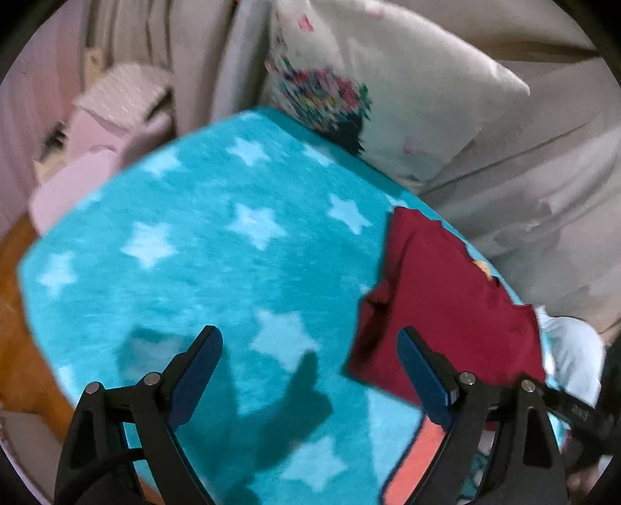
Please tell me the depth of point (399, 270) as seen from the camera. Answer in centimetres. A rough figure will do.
Roughly 23 centimetres
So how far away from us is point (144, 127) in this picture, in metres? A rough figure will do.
Roughly 0.46 metres
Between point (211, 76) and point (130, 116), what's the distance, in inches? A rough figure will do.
Roughly 15 inches
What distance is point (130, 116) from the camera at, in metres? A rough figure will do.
Roughly 0.51 metres
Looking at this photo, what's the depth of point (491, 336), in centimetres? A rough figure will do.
Roughly 23 centimetres
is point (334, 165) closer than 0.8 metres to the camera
Yes
